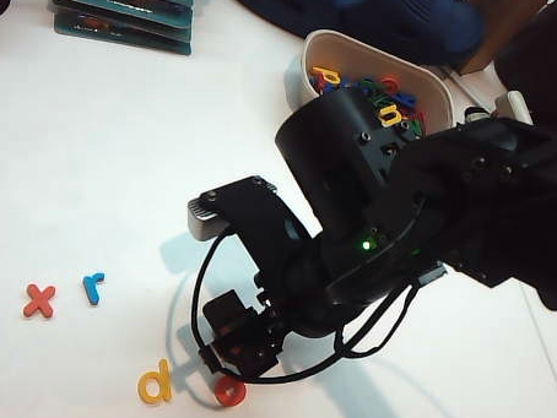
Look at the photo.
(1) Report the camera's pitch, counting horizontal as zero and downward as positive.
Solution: approximately 52°
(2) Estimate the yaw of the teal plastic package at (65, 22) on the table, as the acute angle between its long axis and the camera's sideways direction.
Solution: approximately 8°
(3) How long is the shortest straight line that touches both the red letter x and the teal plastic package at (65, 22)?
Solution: approximately 26.3 centimeters
